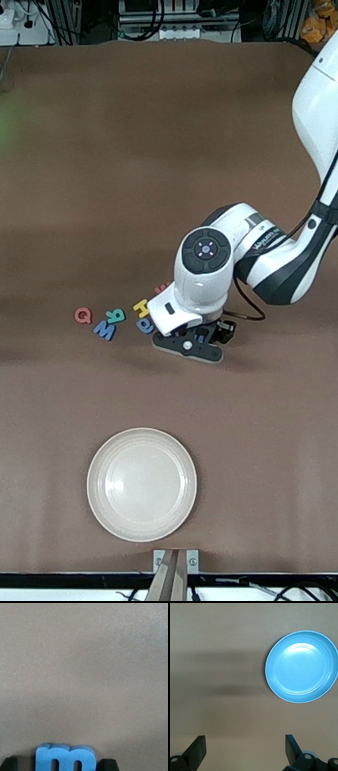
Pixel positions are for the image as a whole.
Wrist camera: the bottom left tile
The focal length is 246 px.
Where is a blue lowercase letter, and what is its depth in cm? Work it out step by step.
Position in the image: (64, 765)
Edge pixels: (35, 764), (96, 767)
Apparent size = sqrt((96 - 35)**2 + (767 - 764)**2) = 61 px
Physical size ~ 3.7 cm
Distance from the camera = focal length * physical size / apparent size = 246 * 3.7 / 61 = 14.9 cm
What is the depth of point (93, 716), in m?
0.15
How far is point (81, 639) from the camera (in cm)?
14.9
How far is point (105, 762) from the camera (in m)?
0.15
